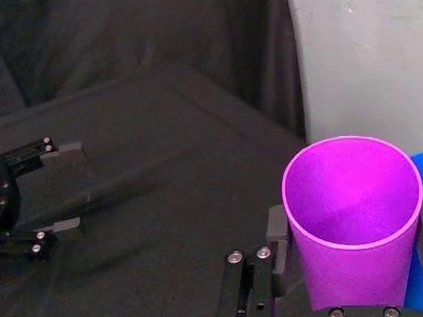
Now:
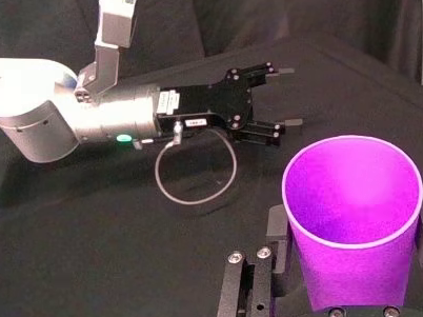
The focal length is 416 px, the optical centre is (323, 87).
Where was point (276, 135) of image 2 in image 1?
[36, 248]
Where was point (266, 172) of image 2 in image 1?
[63, 276]
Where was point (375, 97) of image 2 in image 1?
[223, 146]
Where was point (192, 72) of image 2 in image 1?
[4, 130]
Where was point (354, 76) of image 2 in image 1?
[203, 119]
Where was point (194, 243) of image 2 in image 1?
out of view
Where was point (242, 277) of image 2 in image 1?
on the gripper
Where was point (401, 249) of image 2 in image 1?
on the gripper
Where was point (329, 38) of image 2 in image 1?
[185, 71]
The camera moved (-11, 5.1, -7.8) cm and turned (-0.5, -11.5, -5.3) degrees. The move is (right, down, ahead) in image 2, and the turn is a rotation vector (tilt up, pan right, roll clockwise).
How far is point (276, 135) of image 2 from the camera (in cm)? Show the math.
Same point in image 1: (36, 248)
Lens distortion: small
Without the rotation = (36, 248) rotated by (0.5, 11.5, 5.3) degrees = (135, 206)
Parallax in x = 135 - 276 = -141 px
Pixels from centre = 135 - 323 = -188 px
Depth = (focal length * move right - pixels from centre * move ahead) / parallax = (416 * (-11) - (-188) * (-7.8)) / (-141) = (-4576 - 1466.4) / (-141) = -6042.4 / (-141) = 42.9 cm
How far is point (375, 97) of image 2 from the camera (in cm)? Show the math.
Same point in image 1: (223, 146)
Lens distortion: small
Without the rotation = (223, 146) rotated by (0.5, 11.5, 5.3) degrees = (304, 135)
Parallax in x = 304 - 375 = -71 px
Pixels from centre = 304 - 323 = -19 px
Depth = (focal length * move right - pixels from centre * move ahead) / parallax = (416 * (-11) - (-19) * (-7.8)) / (-71) = (-4576 - 148.2) / (-71) = -4724.2 / (-71) = 66.5 cm
